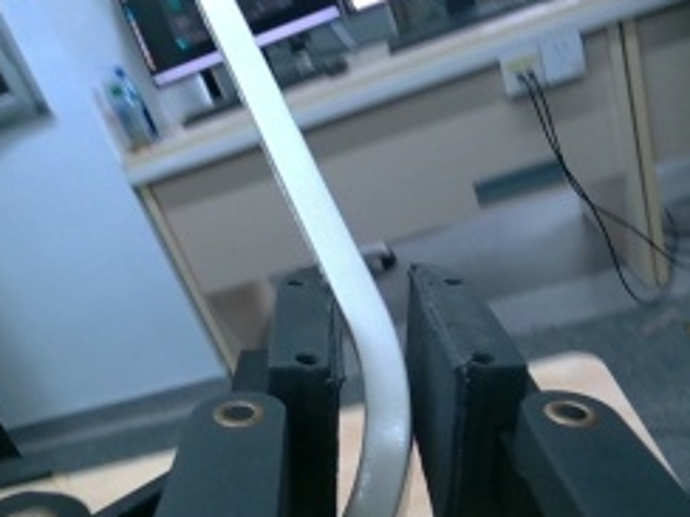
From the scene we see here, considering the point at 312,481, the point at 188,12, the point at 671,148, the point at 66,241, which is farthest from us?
the point at 188,12

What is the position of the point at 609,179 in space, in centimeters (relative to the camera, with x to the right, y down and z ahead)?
(60.6, -18.1, 144.2)

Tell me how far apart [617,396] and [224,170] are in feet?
3.870

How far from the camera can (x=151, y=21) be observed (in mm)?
1708

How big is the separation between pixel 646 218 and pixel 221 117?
104.9cm

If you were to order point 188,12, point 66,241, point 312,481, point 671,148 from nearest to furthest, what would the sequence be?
point 312,481
point 671,148
point 66,241
point 188,12

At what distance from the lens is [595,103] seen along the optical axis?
1.353m

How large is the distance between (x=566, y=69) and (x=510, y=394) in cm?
137.8

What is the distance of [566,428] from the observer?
0.070 meters

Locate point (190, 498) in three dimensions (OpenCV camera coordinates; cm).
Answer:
(-1.5, 2.3, 5.7)

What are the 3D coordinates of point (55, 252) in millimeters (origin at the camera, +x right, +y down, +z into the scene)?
(-759, -15, 1567)

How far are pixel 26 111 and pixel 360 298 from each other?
1541 mm

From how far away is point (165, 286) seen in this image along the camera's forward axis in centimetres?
160.1

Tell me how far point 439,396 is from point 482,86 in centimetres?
136.1

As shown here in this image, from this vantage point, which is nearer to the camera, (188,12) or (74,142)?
(74,142)

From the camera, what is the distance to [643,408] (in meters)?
1.247

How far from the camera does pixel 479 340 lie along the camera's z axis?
0.083 metres

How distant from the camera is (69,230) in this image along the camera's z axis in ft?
5.045

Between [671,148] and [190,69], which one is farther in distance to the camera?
[190,69]

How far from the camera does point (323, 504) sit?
0.266 feet

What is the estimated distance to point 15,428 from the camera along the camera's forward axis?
181.1cm

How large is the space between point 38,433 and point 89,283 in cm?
56.8
